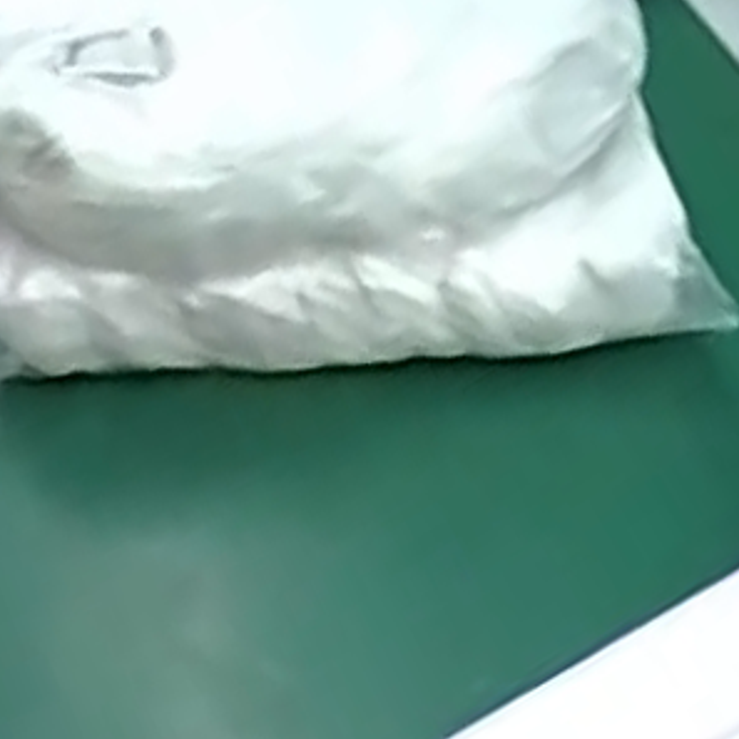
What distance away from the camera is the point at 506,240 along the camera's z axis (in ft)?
1.530

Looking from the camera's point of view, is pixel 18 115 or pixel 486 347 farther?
pixel 486 347

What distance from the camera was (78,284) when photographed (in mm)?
453

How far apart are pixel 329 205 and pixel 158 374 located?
3.50 inches

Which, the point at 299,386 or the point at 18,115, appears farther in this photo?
the point at 299,386

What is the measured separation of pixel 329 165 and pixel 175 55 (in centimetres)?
6.1

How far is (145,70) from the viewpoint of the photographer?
0.440m

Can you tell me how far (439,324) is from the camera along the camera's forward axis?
46.1 centimetres

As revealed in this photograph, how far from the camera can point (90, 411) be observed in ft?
1.606

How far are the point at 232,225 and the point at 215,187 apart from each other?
0.053ft

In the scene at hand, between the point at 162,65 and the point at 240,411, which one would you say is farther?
the point at 240,411

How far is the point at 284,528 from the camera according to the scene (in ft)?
1.705

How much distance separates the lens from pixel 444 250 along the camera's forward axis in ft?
1.501

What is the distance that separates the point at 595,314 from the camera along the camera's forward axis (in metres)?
0.464

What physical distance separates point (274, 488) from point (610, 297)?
0.426 ft

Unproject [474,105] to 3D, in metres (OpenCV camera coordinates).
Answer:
(0.030, -0.075, 0.434)

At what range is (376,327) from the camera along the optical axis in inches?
18.22

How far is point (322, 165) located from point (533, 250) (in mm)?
80

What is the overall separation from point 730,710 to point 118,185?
212 millimetres

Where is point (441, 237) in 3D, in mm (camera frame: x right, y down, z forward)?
(21, -39, 454)

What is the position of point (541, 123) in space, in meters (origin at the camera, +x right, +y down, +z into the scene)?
(0.050, -0.072, 0.444)
